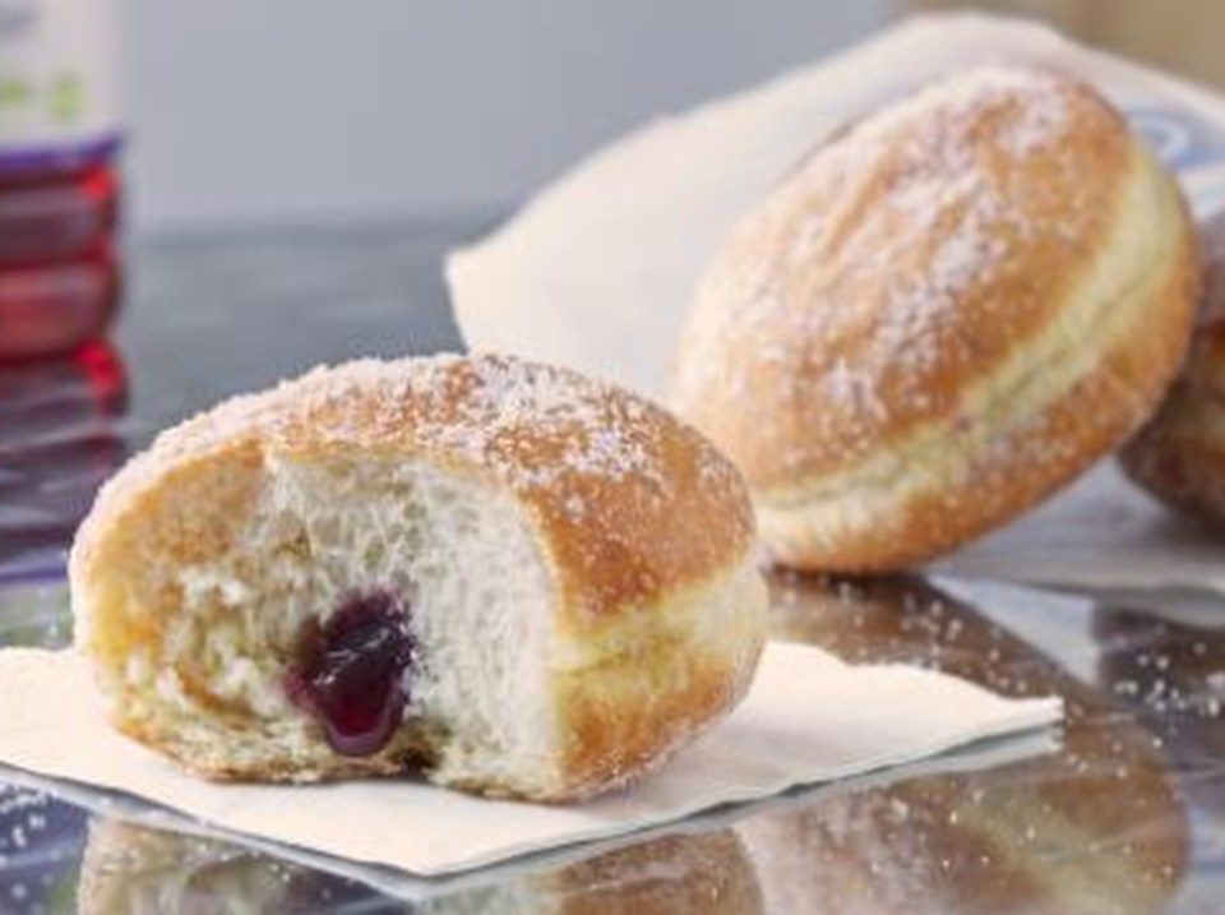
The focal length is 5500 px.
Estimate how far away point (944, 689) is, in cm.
71.4
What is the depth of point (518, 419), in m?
0.67
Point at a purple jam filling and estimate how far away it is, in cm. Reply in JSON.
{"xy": [356, 673], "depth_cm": 66.6}
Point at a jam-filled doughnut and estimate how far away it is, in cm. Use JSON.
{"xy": [423, 581], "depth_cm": 66.7}
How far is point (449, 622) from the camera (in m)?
0.67
